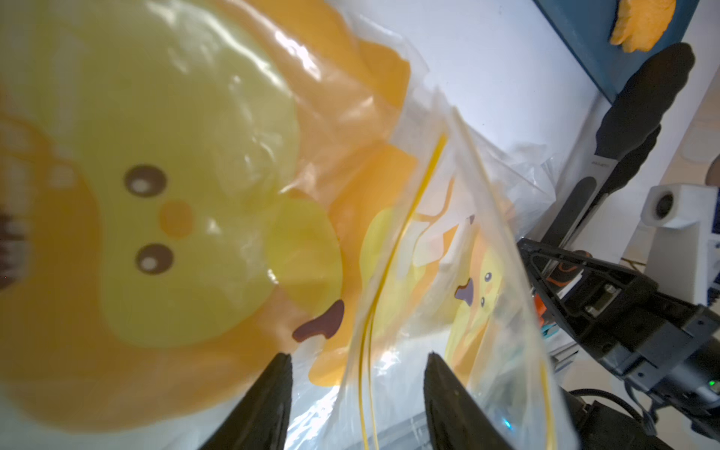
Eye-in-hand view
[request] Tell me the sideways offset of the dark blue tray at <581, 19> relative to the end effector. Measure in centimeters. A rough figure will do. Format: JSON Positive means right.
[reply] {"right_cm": 15}
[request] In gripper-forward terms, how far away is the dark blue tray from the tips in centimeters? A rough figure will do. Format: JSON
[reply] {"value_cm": 14}
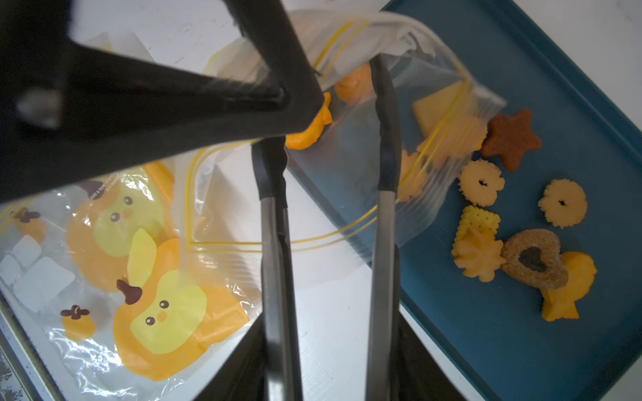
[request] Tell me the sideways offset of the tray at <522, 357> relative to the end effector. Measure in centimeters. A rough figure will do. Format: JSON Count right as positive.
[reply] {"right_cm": 19}
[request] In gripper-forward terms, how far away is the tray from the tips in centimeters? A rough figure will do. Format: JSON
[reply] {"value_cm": 7}
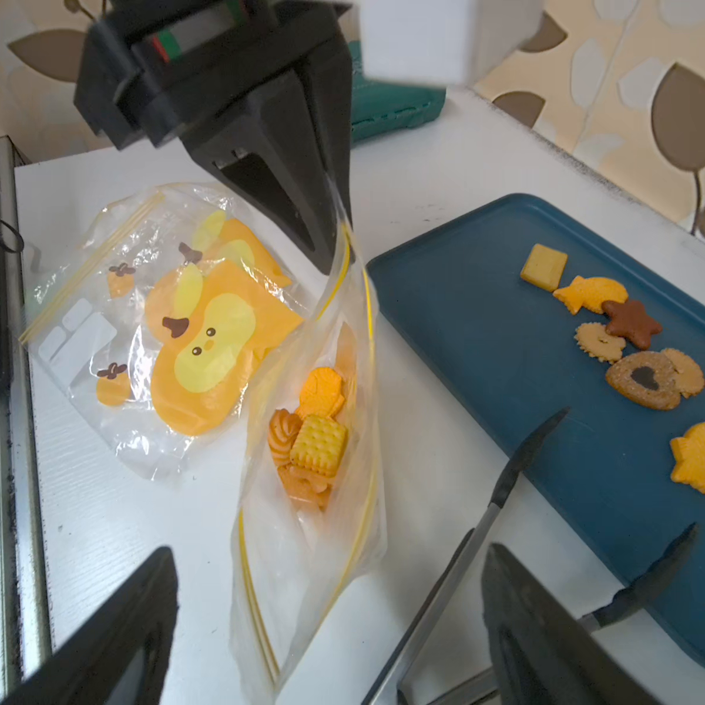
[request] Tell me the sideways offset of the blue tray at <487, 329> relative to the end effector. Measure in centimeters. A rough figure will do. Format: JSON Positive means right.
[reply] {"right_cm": 15}
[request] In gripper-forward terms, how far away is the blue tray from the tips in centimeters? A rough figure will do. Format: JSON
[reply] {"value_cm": 28}
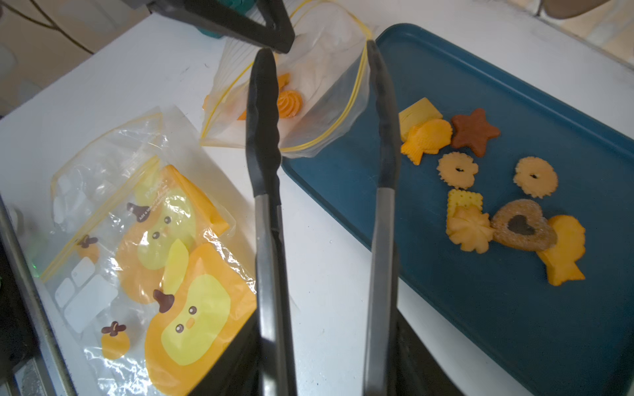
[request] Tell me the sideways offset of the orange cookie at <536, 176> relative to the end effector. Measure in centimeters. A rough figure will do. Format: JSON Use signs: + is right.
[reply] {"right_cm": 23}
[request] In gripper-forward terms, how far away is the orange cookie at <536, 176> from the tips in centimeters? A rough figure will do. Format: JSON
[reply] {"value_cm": 16}
